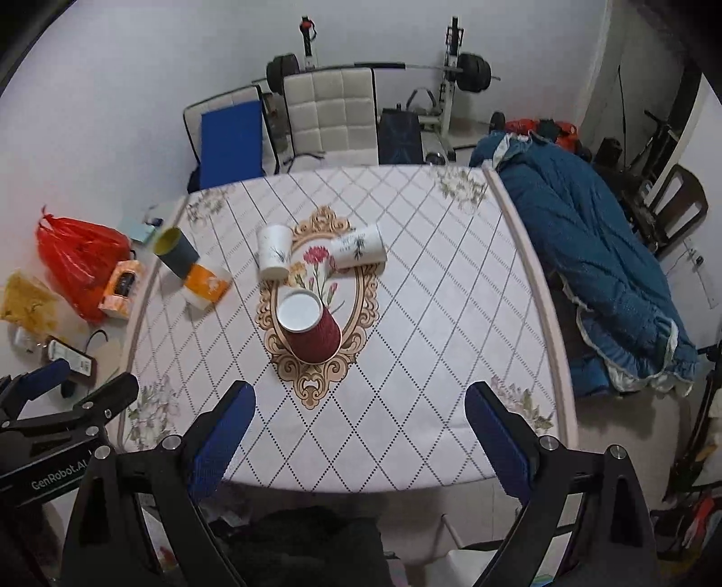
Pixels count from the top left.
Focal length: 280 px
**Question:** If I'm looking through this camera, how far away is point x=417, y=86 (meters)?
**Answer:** 1.683 m from the camera.

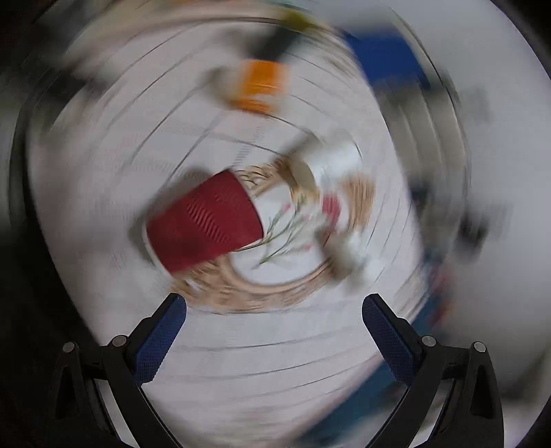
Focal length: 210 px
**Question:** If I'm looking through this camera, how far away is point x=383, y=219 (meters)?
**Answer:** 0.430 m from the camera.

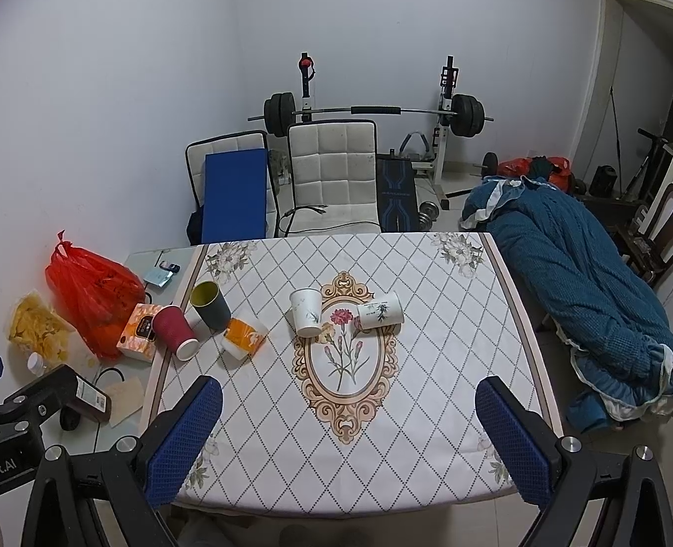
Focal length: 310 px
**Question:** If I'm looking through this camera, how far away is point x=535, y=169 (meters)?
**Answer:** 2.052 m from the camera.

